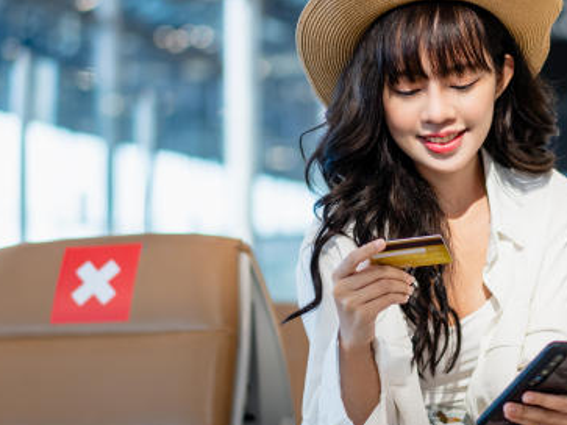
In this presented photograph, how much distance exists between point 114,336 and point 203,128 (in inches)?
463

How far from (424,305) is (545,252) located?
228 millimetres

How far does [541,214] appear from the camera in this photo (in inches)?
97.9

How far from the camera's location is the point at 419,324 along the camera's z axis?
235 centimetres

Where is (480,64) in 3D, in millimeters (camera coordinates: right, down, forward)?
(302, -227, 2460)

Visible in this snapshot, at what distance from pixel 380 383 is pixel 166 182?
36.9ft

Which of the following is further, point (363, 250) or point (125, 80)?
point (125, 80)

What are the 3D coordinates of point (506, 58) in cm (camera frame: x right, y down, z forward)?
(35, -24, 254)

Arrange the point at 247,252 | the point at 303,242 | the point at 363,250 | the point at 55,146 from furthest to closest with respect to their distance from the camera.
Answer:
the point at 55,146
the point at 247,252
the point at 303,242
the point at 363,250

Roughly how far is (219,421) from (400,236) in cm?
67

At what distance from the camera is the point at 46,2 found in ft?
44.2

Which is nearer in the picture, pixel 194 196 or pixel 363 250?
pixel 363 250

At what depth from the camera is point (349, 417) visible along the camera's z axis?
2250 mm

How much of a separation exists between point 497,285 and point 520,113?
33cm

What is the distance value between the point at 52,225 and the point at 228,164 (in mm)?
3623

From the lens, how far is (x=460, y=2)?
2503 millimetres

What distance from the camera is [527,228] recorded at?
2.46m

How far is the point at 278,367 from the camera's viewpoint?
122 inches

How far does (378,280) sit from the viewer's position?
2150 mm

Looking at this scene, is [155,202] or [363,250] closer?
[363,250]

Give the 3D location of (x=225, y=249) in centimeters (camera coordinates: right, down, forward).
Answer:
(-11, 7, 309)

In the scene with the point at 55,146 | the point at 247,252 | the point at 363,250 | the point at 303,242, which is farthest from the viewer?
the point at 55,146

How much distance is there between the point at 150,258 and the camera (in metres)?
3.12
